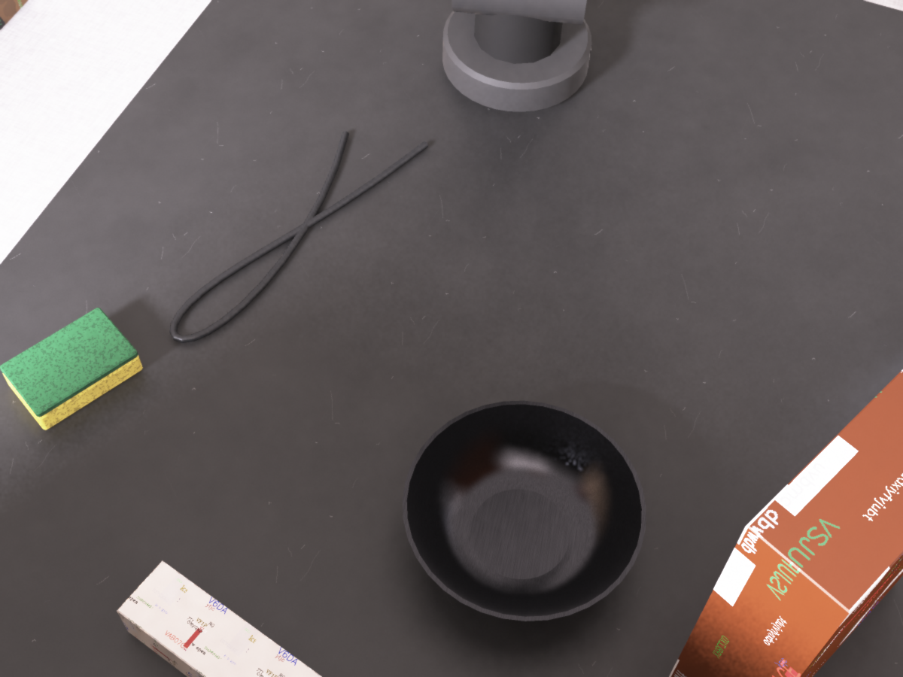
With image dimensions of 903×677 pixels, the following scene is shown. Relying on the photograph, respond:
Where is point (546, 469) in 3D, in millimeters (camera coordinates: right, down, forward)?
(68, 94, 867)

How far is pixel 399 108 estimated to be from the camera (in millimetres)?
1084

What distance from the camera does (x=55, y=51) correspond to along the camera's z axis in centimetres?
231.5

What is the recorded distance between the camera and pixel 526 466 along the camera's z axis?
86.9 centimetres

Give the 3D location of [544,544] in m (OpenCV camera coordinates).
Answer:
(0.065, 0.144, 0.841)

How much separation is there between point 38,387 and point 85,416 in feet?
0.13

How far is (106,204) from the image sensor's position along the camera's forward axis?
1012 mm

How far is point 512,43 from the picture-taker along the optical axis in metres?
1.05

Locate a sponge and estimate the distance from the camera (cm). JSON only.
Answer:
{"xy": [71, 368], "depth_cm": 89.0}

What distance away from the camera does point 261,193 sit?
102.3cm

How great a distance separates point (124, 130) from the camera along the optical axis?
1.06 meters

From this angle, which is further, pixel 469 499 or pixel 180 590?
pixel 469 499

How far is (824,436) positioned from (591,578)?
0.729 ft

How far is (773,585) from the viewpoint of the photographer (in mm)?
548

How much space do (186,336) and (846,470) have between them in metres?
0.54

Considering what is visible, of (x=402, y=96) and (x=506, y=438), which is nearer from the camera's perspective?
(x=506, y=438)

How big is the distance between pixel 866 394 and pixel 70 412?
0.60 metres

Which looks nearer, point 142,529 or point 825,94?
point 142,529
